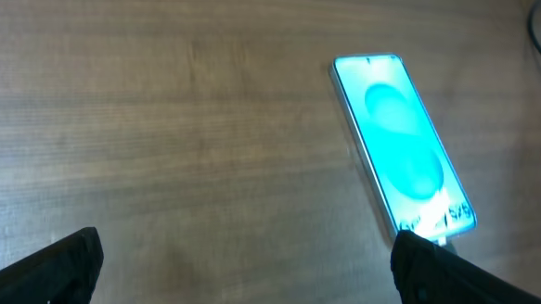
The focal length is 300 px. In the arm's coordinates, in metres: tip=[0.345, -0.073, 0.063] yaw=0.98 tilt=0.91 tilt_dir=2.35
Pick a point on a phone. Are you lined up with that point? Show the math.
Phone: pixel (415, 182)
Going straight down, the gripper lands at: (212, 256)
Gap right in the image ~ 0.138 m
Gap up in the image ~ 0.051 m
Image right, in the arm's axes = (cos(yaw), sin(yaw)) = (cos(0.98), sin(0.98)) = (0.557, 0.830)
Image up, in the arm's axes = (-sin(yaw), cos(yaw)) = (-0.830, 0.557)
Move = gap right * image right + gap up * image up = 0.138 * (0.557, 0.830) + 0.051 * (-0.830, 0.557) = (0.035, 0.143) m
Goal = tip + move = (0.345, -0.073) + (0.035, 0.143) = (0.380, 0.070) m
Distance to move = sqrt(0.035**2 + 0.143**2) = 0.147 m
Lined up (within 0.02 m)? 0.147 >= 0.02, so no
